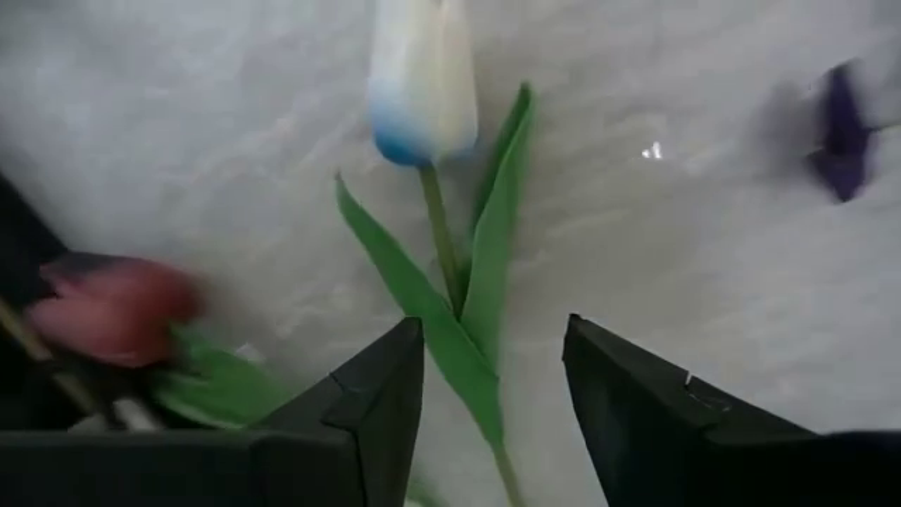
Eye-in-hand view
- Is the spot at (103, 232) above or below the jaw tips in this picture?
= above
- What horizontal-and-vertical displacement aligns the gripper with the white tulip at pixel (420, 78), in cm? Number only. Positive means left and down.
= [2, -6]
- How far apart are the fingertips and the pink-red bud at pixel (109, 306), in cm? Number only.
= 12
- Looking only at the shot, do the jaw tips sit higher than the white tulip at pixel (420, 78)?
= no
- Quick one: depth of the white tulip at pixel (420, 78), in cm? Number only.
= 11
